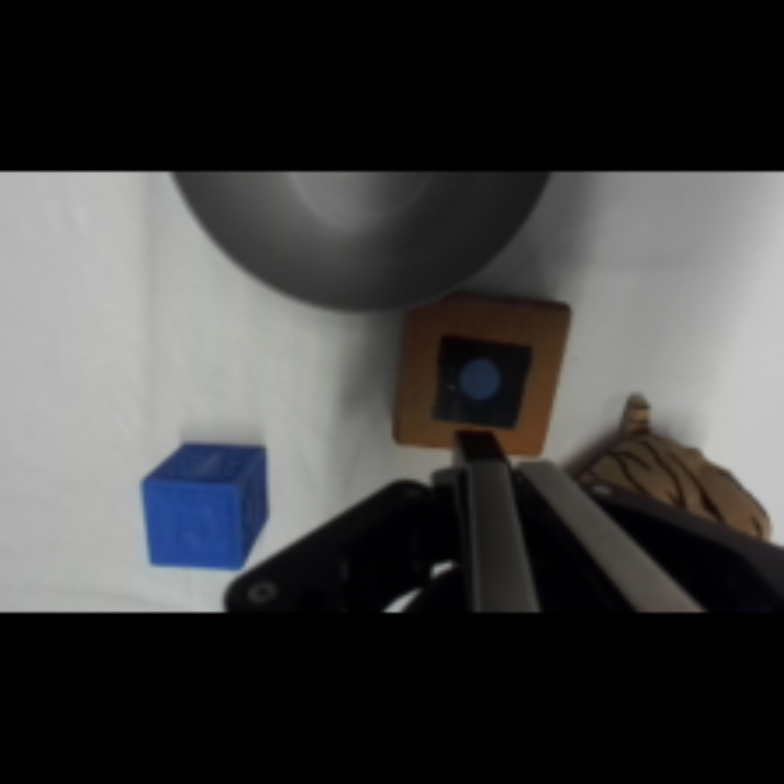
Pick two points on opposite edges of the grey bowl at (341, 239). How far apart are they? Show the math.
Physical size ≈ 13.9 cm
Edge pixels: (215, 241), (509, 241)
Size in the image = 509 − 215 = 294 px
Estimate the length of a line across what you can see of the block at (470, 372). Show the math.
Physical size ≈ 9.0 cm
Edge pixels: (400, 366), (556, 381)
Size in the image = √((556 − 400)² + (381 − 366)²) = 157 px
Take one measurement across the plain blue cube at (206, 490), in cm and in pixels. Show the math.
Physical size ≈ 7.6 cm
Edge pixels: (206, 446), (206, 568)
Size in the image = 568 − 446 = 122 px
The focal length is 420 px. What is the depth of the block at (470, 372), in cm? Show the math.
Distance from the camera = focal length × physical size / size in the image = 420 × 9.0 / 157 = 24.1 cm
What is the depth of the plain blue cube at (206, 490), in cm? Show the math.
Distance from the camera = focal length × physical size / size in the image = 420 × 7.6 / 122 = 26.2 cm
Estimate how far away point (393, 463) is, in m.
0.294
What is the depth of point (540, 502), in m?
0.101
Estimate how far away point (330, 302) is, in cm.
20.8
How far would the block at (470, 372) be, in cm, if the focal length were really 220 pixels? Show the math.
Distance from the camera = focal length × physical size / size in the image = 220 × 9.0 / 157 = 12.6 cm
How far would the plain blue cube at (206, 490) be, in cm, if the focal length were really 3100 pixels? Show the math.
Distance from the camera = focal length × physical size / size in the image = 3100 × 7.6 / 122 = 193.1 cm
